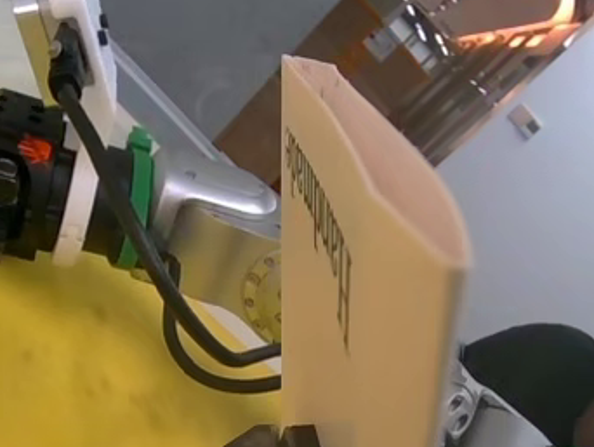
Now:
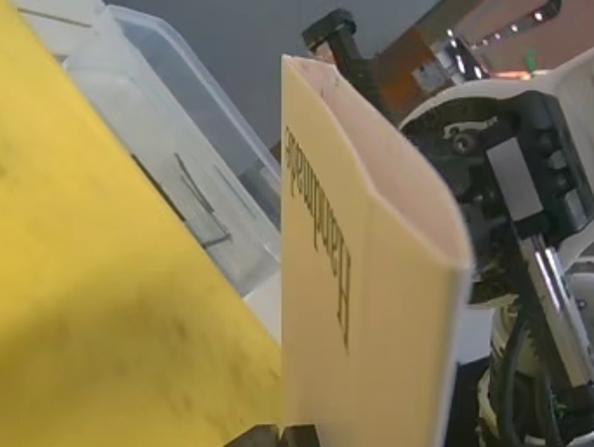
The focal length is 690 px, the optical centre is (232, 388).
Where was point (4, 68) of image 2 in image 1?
out of view
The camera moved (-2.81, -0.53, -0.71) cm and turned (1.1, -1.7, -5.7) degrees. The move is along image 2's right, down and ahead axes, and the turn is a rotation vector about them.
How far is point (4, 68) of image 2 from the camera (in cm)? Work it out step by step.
Same point in image 1: out of view, so can't triangulate
Estimated depth ≈ 37.5 cm
